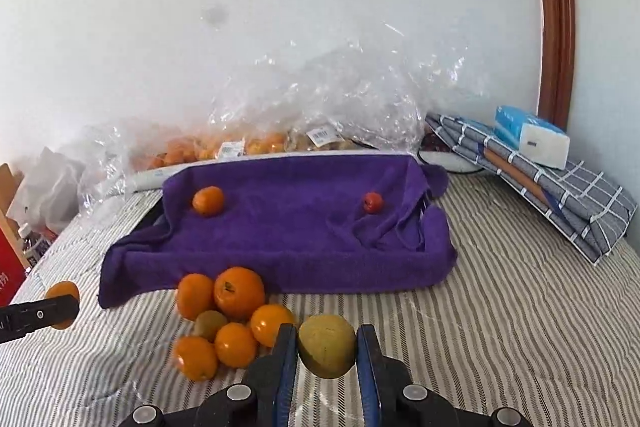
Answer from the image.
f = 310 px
How wide is the yellow-green fruit located at (327, 342), so I know how far to open the claw in m? Just the number.
Answer: 0.020
Which is nearer to the camera, would you say: the small red fruit located at (372, 201) or the striped bedcover?
Answer: striped bedcover
i need the depth for the yellow-green fruit located at (327, 342)
Answer in m. Just the number.
Answer: 0.105
In the actual world, the purple towel located at (294, 222) is how far from the striped bedcover located at (551, 335) in m? Just the number.
Answer: 0.281
how far away is the small red fruit located at (372, 201) from the yellow-green fruit located at (327, 342)
Answer in m. Just the number.
Answer: 0.249
